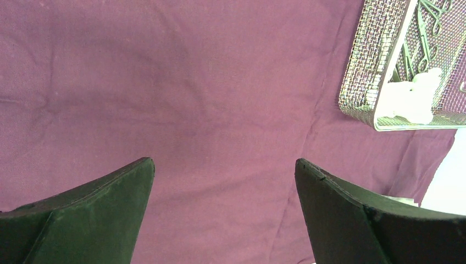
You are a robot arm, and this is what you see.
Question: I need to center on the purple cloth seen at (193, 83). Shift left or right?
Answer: left

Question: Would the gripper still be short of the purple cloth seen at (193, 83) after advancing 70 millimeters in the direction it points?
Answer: Yep

